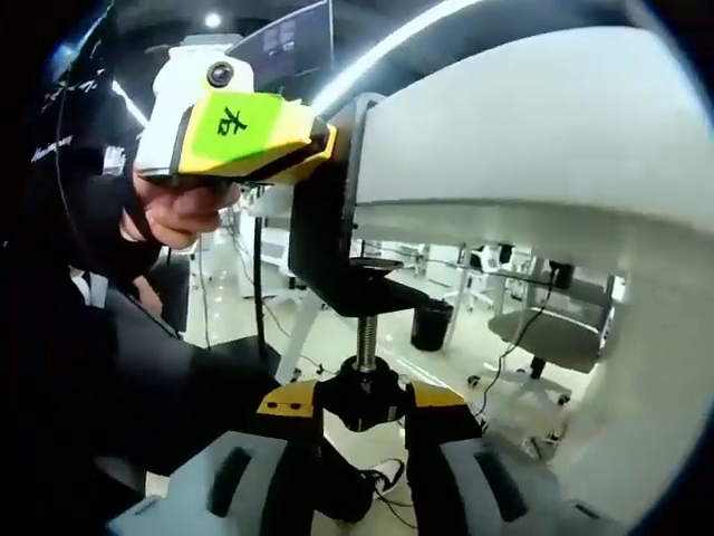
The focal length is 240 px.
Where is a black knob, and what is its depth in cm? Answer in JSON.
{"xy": [364, 422], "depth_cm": 8.3}
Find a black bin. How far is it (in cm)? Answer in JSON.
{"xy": [430, 324], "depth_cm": 129.3}
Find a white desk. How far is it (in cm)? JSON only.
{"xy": [502, 133], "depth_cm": 2.1}
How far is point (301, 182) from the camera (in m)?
0.08
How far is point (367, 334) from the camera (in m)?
0.09
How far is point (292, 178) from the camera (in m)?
0.07
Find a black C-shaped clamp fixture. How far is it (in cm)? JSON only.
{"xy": [324, 236], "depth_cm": 5.9}
